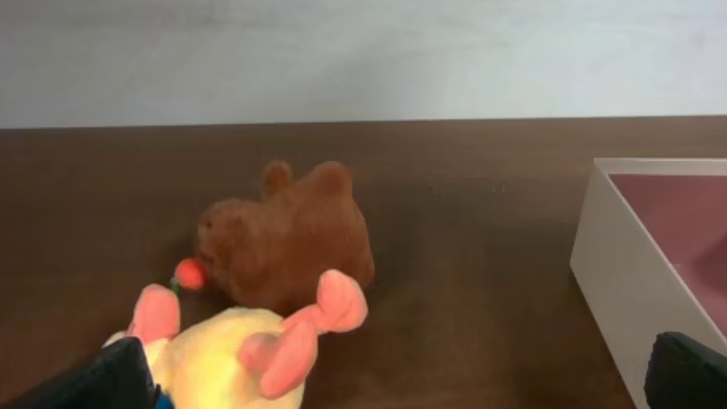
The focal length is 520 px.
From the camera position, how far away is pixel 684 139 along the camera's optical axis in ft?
1.881

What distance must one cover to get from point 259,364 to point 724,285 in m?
0.331

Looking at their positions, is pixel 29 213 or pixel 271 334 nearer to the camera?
pixel 271 334

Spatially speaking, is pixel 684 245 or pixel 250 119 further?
pixel 250 119

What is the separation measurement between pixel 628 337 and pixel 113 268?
1.165 feet

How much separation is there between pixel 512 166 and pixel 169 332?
0.362 meters

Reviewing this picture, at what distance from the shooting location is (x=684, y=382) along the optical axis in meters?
0.082

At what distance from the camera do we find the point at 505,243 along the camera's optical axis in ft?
1.358

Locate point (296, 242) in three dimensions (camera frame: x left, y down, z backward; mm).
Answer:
(40, 23, -329)

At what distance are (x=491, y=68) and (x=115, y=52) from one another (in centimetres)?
41.7

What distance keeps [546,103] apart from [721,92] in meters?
0.228

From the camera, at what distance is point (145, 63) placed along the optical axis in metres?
0.583

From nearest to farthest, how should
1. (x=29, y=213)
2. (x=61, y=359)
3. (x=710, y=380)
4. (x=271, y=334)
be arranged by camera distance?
(x=710, y=380) < (x=271, y=334) < (x=61, y=359) < (x=29, y=213)

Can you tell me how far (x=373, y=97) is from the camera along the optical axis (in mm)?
609

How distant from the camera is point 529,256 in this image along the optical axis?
0.399 metres

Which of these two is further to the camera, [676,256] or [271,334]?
[676,256]

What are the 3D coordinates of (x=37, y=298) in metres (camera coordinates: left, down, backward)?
(0.221, 0.064, -0.377)

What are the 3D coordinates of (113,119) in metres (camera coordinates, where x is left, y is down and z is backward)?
(0.285, -0.098, -0.617)

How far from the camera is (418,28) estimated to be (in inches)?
22.35

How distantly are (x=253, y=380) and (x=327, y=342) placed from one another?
3.89 inches

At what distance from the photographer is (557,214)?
1.469ft

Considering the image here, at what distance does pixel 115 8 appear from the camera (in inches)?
21.71

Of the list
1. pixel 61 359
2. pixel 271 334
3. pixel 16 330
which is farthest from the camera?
pixel 16 330
